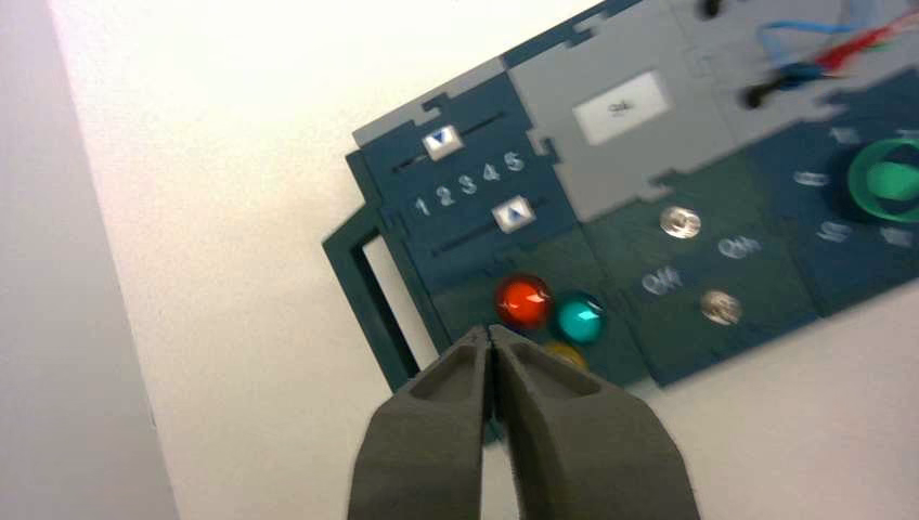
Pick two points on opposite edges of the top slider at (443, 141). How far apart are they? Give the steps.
Physical size ≈ 2.0 cm
Endpoints: (426, 150), (457, 134)
Size in pixels = √((457 - 426)² + (150 - 134)²) = 35 px
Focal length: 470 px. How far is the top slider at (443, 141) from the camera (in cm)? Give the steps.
Depth = focal length × physical size / size in pixels = 470 × 2.0 / 35 = 26.9 cm
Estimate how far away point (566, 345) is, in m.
0.28
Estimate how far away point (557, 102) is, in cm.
27.0
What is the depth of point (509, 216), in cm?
26.1
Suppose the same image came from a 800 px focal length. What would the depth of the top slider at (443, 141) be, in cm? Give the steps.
Depth = focal length × physical size / size in pixels = 800 × 2.0 / 35 = 45.7 cm
